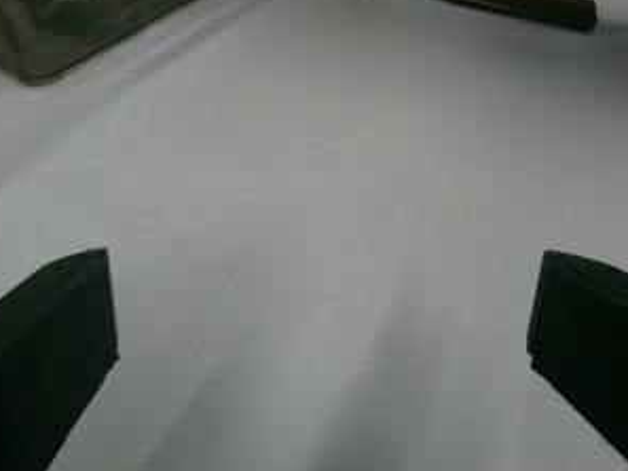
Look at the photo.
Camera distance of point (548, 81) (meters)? 0.271 meters
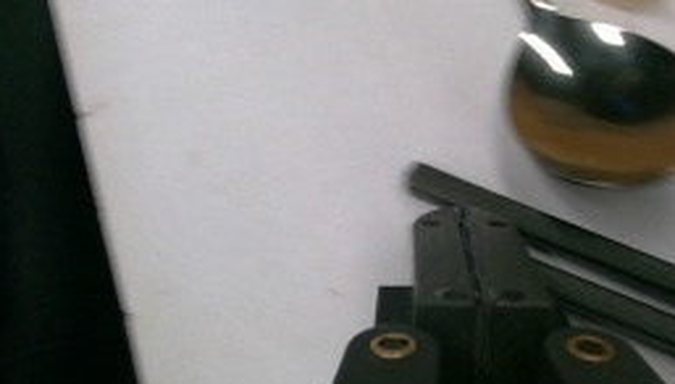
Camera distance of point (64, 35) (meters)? 0.153 meters
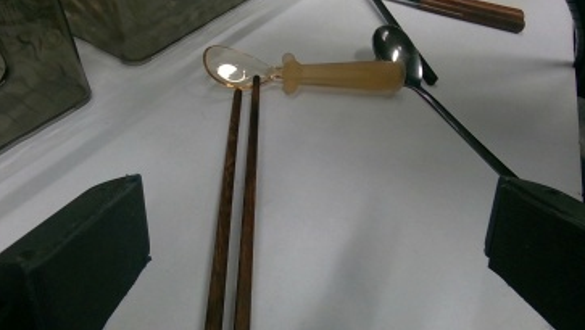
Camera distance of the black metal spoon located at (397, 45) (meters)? 0.246 meters
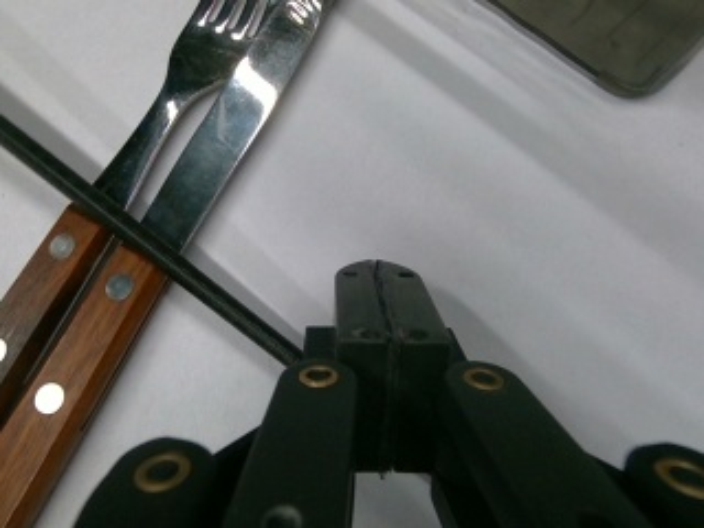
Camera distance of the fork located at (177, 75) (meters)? 0.128 meters
